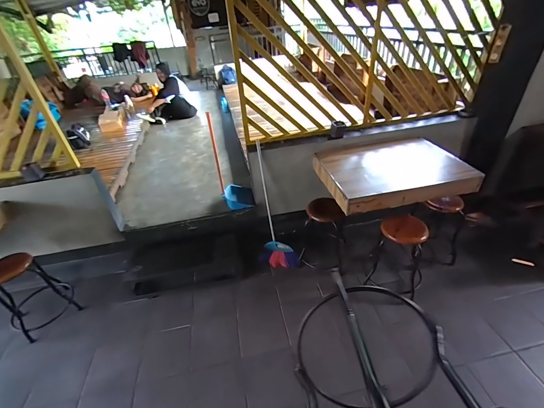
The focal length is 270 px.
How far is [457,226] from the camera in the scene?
1948 millimetres

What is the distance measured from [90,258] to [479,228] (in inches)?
122.53

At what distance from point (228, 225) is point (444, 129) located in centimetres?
175.9

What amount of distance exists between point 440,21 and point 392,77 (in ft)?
1.289

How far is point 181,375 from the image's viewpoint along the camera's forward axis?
1498mm

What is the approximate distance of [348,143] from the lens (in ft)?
6.848

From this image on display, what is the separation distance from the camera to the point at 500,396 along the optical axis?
4.429ft

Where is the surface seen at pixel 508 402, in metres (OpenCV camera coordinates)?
(1.197, 1.007, 1.326)

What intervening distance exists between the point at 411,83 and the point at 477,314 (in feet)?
5.375

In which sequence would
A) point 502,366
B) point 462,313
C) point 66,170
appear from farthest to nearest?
point 66,170 > point 462,313 > point 502,366

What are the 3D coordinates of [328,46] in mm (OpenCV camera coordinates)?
(354, -978, 1729)

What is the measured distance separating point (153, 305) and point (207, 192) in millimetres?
977

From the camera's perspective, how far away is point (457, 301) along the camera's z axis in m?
1.699

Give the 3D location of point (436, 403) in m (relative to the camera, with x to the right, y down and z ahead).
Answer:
(0.815, 0.996, 1.301)

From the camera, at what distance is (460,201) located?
182.8 cm

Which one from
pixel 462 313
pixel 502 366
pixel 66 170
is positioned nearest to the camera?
pixel 502 366

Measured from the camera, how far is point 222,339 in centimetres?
169.2

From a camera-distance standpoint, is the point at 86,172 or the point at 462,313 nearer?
the point at 462,313

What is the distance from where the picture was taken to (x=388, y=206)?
5.053 feet

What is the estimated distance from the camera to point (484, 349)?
4.960ft

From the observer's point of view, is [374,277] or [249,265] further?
[249,265]

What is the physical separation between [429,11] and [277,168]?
53.42 inches

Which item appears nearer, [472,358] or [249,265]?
[472,358]
